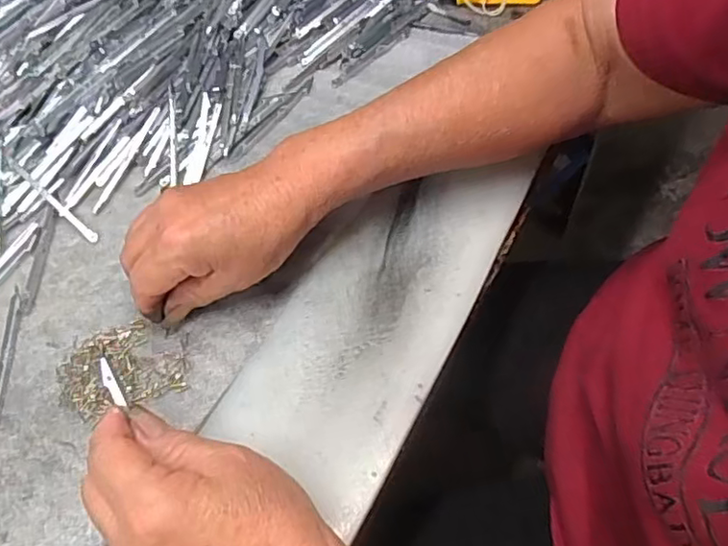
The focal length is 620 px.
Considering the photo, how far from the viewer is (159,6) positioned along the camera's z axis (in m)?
0.48

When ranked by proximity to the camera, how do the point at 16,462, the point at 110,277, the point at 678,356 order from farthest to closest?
1. the point at 110,277
2. the point at 16,462
3. the point at 678,356

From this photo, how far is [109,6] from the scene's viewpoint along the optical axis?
1.515ft

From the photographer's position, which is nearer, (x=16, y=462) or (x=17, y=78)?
(x=16, y=462)

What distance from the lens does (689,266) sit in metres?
0.28

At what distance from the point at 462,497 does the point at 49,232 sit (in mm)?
328

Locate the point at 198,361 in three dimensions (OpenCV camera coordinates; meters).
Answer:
(-0.093, 0.049, 0.347)

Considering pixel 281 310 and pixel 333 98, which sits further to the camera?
pixel 333 98

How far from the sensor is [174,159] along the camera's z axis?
1.387ft

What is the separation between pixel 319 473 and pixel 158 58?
323 millimetres

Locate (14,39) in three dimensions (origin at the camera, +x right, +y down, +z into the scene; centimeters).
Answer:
(-27.1, -18.1, 46.6)

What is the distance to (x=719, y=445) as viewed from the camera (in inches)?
9.59

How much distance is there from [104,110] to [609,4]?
0.33m

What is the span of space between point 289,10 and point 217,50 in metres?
0.07

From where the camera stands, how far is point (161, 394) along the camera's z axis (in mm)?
335

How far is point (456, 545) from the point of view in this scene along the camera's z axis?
0.41 m

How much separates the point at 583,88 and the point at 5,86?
15.40 inches

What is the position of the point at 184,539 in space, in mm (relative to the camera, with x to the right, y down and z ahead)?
(-66, 98, 230)

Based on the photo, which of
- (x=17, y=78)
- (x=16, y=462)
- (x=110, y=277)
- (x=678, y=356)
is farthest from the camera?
(x=17, y=78)

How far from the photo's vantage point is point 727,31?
25.9 cm

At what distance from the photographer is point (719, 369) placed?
0.25m

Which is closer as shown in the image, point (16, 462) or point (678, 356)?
point (678, 356)

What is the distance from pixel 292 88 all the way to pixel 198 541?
32.9 cm
